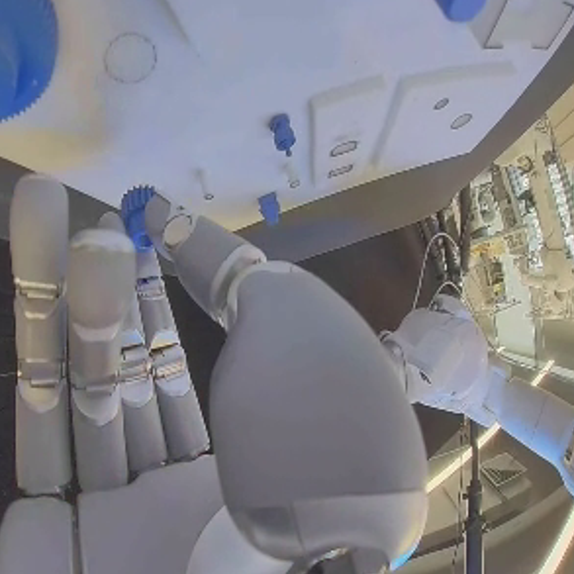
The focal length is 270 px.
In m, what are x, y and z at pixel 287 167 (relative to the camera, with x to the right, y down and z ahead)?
(0.003, -0.084, 0.227)

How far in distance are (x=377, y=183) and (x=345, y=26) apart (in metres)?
0.238

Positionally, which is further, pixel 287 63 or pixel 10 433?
pixel 10 433

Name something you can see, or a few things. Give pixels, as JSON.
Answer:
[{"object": "small blue gear", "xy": [134, 204]}]

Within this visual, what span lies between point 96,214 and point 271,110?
0.495 ft

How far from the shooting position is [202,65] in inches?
4.09

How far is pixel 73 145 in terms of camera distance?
4.11 inches

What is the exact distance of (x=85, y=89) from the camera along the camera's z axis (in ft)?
0.269

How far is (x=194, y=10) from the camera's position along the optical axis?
2.80 inches

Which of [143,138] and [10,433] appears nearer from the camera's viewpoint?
[143,138]

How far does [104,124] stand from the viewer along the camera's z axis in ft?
0.347

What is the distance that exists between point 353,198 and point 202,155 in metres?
0.247

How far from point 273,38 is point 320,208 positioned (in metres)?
0.263

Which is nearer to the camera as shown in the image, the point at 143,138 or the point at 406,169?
the point at 143,138

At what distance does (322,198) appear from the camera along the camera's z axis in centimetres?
33.0

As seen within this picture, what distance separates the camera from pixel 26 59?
45 millimetres

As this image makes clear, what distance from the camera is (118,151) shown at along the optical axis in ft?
0.419

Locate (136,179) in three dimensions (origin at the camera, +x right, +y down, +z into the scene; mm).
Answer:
(-103, -64, 160)
